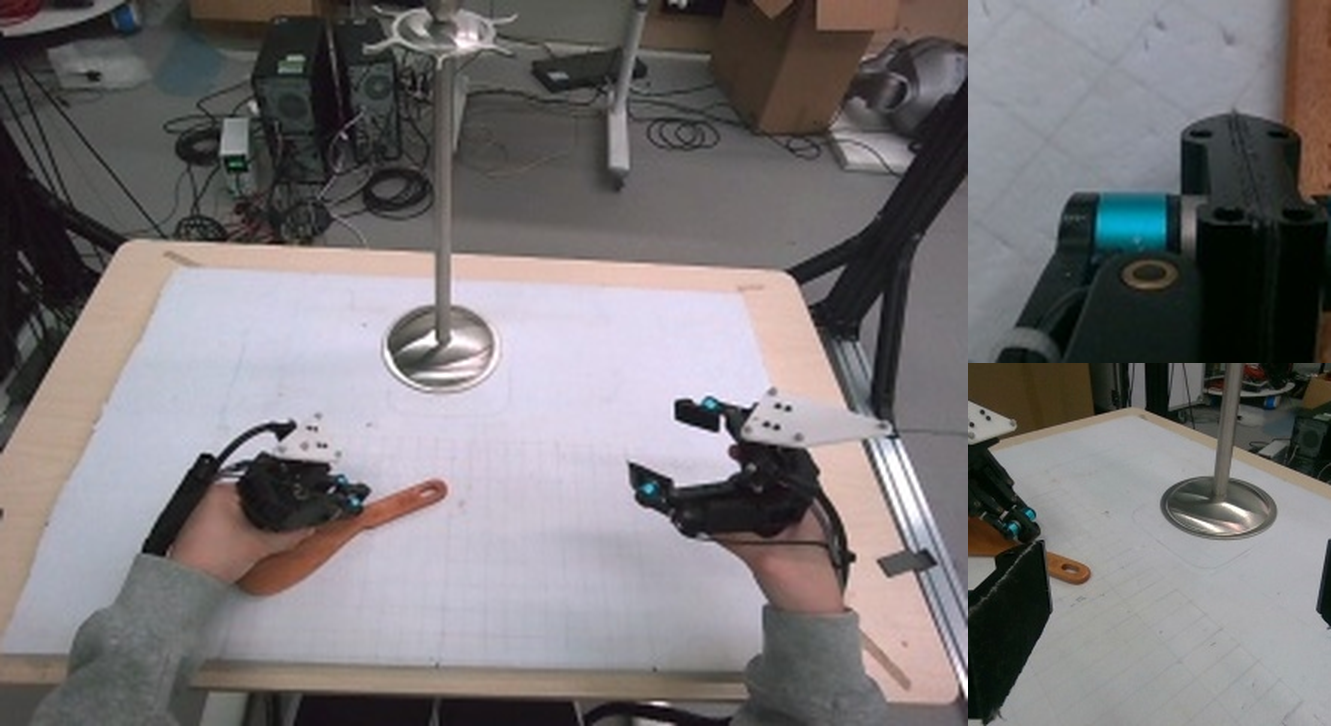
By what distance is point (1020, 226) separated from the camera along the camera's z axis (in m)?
0.12

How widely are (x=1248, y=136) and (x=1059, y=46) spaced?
0.05 meters

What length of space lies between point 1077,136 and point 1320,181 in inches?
1.76

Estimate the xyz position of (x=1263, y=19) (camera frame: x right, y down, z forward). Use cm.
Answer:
(2.3, -3.3, 13.2)

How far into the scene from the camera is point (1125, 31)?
0.13 meters

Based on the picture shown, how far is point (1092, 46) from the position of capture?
12.8 centimetres

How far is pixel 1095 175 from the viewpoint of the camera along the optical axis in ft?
0.39

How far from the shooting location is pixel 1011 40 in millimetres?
129

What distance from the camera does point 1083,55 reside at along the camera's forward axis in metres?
0.13

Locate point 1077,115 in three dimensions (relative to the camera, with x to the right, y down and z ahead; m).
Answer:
(-0.014, -0.013, 0.123)

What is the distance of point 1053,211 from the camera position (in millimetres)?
116

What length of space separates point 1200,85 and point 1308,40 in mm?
22

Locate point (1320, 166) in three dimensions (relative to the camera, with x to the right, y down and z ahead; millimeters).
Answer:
(29, -3, 111)

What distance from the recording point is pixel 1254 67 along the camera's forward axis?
12.7cm

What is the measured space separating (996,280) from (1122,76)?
0.04 meters

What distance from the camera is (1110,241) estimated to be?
3.00 inches

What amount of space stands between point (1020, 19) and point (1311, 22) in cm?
5.8
